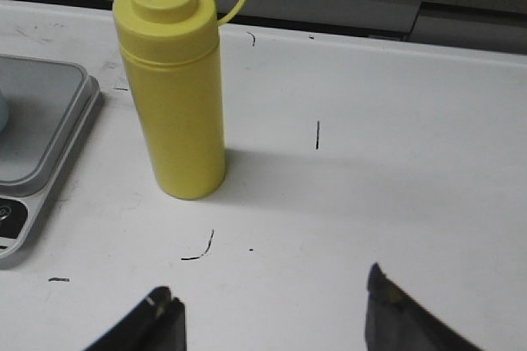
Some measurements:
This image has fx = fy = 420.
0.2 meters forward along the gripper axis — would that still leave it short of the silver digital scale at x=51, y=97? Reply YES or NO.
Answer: YES.
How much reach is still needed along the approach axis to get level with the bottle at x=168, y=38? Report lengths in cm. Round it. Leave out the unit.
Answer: 16
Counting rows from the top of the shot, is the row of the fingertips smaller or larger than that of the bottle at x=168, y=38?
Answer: Larger.
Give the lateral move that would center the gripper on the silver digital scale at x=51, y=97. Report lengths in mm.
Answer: left: 196
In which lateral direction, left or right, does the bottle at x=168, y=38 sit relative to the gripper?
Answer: left
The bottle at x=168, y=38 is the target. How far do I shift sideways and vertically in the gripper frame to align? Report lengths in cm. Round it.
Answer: left: 6, up: 7
